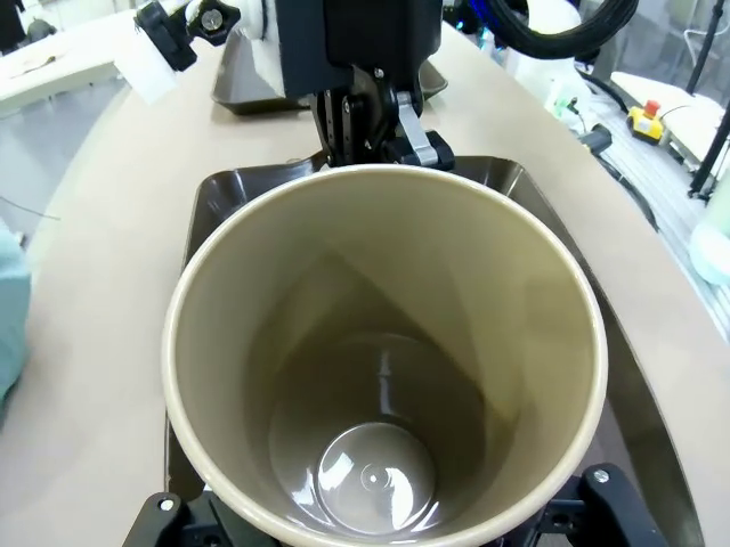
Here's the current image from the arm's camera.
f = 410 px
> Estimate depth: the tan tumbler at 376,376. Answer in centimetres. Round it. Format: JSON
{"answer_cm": 18}
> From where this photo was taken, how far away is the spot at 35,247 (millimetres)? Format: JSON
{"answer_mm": 1542}
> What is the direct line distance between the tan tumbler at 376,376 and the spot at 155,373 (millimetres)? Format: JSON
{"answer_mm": 153}
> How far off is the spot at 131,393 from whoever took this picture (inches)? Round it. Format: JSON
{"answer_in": 9}
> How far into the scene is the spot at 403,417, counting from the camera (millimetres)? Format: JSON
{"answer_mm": 187}
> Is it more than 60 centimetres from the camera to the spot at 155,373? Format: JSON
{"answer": false}
